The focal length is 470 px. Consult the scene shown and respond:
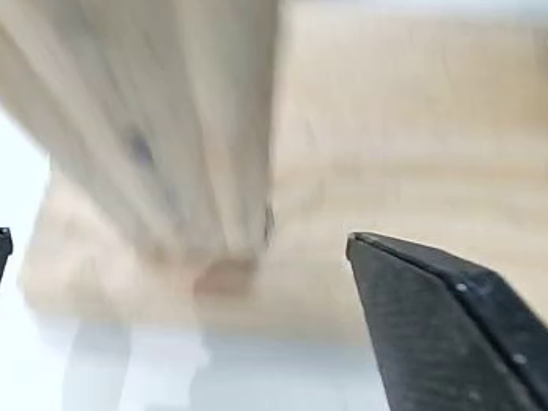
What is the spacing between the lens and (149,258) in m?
0.141

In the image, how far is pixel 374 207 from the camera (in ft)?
0.521

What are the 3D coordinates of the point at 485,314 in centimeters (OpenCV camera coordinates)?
(2.7, 1.4, 6.7)

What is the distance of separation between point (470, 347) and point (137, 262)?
99 mm

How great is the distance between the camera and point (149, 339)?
14.2 cm

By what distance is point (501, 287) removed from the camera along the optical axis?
0.072 metres

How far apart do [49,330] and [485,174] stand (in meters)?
0.148

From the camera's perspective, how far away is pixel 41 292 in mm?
133

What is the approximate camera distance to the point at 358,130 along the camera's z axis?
174 millimetres

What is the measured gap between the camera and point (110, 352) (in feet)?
0.451

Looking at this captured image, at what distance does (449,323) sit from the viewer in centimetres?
7.0

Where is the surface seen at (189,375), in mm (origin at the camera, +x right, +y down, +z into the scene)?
(-25, 51, 139)

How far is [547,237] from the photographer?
0.159 meters

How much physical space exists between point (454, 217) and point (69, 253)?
12.0 centimetres

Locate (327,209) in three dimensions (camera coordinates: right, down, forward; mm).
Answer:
(16, 1, 157)
